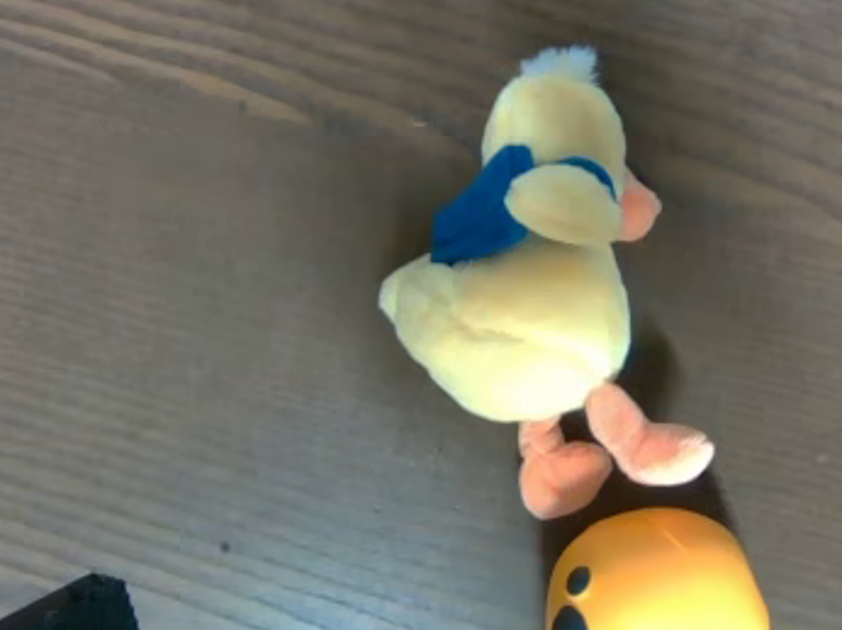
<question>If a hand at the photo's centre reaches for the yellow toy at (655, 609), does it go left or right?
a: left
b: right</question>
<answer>b</answer>
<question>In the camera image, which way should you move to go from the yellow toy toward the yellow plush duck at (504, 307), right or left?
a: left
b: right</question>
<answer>a</answer>
